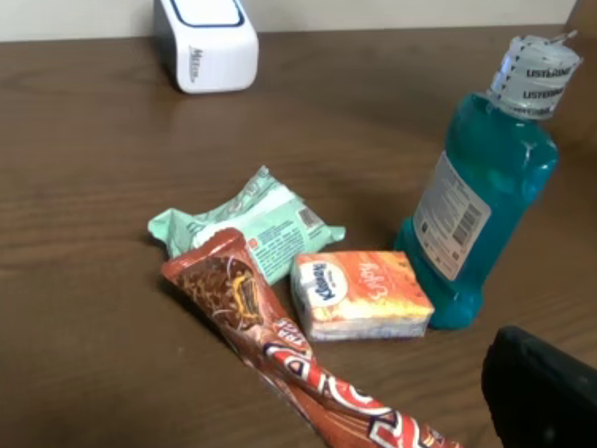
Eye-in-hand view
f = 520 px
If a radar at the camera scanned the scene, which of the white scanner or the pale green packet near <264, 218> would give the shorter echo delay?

the pale green packet

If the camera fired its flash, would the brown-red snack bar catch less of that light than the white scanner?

no

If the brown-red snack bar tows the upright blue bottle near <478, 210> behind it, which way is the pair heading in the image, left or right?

left

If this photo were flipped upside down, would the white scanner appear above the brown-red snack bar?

no

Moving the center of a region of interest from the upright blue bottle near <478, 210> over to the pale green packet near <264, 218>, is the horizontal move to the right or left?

left

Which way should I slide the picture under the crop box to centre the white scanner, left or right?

right

